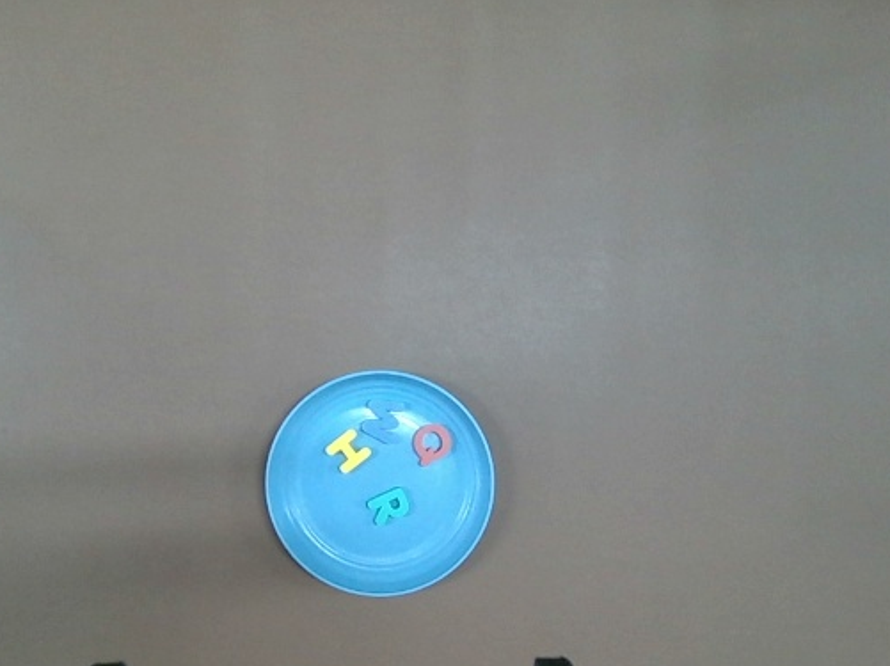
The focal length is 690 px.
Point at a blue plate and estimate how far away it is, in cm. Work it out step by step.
Location: (381, 464)
Edges: (265, 483), (492, 483)
Apparent size = 492 − 265 = 227 px
Physical size ≈ 19.7 cm
Depth = focal length × physical size ÷ apparent size = 690 × 19.7 ÷ 227 = 59.9 cm
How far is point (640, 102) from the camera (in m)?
0.59
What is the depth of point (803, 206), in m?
0.60
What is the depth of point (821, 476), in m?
0.61
